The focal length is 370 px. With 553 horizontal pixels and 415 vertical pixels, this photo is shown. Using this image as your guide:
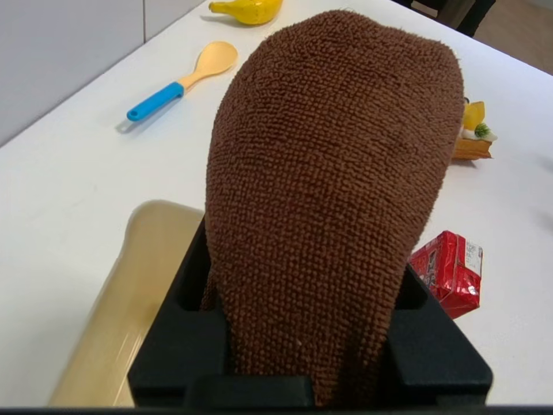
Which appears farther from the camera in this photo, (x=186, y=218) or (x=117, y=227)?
(x=117, y=227)

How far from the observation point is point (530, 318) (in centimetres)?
35.2

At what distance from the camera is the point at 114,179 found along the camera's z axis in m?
0.325

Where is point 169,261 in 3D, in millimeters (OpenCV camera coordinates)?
(-65, 33, 219)

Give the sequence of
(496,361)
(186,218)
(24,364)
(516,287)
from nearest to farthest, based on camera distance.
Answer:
(186,218) → (24,364) → (496,361) → (516,287)

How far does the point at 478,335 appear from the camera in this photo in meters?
0.328

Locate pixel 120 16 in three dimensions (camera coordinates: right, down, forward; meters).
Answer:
(-0.164, -0.199, 0.376)

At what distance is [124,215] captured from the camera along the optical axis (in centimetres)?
30.8

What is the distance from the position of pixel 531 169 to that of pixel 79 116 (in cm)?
53.3

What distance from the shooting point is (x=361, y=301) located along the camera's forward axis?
0.068 meters

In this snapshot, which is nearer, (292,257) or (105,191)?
(292,257)

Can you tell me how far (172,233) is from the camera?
19.9 centimetres

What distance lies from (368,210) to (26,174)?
1.093 feet

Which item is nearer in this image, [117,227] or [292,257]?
[292,257]

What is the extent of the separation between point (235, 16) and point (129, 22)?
156mm

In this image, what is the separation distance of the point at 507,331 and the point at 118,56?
479 millimetres

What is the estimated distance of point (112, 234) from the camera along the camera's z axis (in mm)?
295

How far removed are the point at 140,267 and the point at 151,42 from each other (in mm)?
344

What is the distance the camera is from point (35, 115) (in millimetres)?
336

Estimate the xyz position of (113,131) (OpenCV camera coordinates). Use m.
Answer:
(-0.162, -0.075, 0.356)

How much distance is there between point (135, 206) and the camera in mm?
315

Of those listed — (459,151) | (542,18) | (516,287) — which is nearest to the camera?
(516,287)

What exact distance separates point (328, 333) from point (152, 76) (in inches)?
16.33
